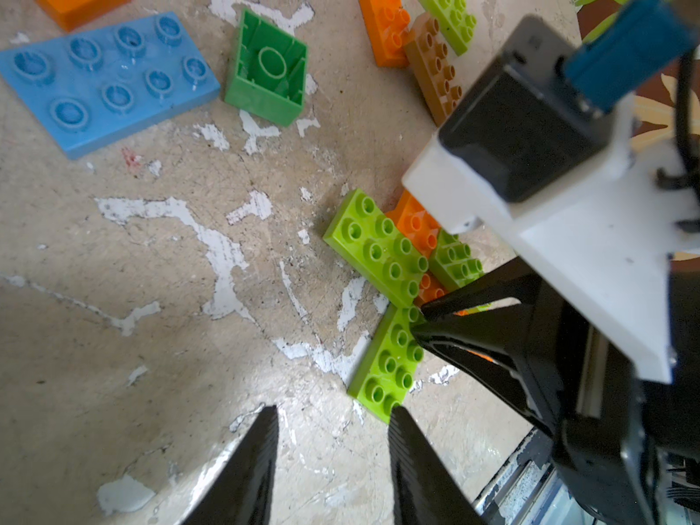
Of the blue brick at 102,82 and the green square at 266,84, the one in front from the camera's view is the blue brick.
Physically, the blue brick at 102,82 is about 6 centimeters in length.
From the image, the width of the green square at 266,84 is estimated at 3 centimeters.
